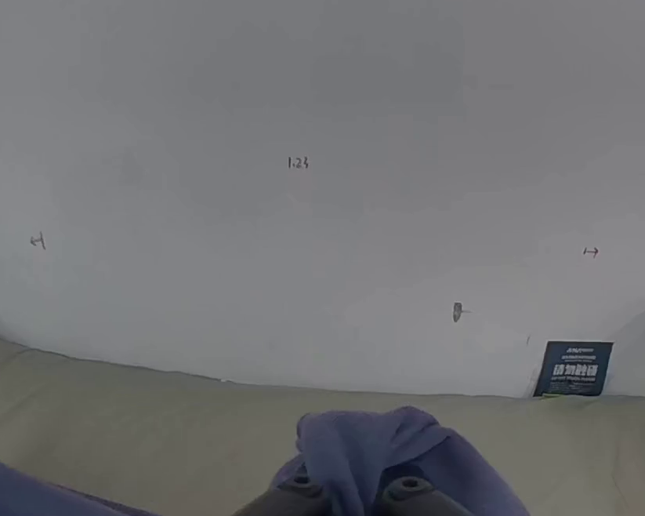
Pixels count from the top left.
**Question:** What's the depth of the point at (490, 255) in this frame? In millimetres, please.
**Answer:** 829 millimetres.

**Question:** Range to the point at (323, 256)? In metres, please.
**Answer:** 0.863 metres.

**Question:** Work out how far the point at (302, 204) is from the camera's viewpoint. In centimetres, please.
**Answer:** 83.5 centimetres.

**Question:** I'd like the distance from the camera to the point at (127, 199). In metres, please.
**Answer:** 0.870 metres.

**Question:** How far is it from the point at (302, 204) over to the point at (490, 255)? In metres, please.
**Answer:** 0.378 metres.

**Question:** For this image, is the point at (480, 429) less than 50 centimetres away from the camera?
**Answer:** No.

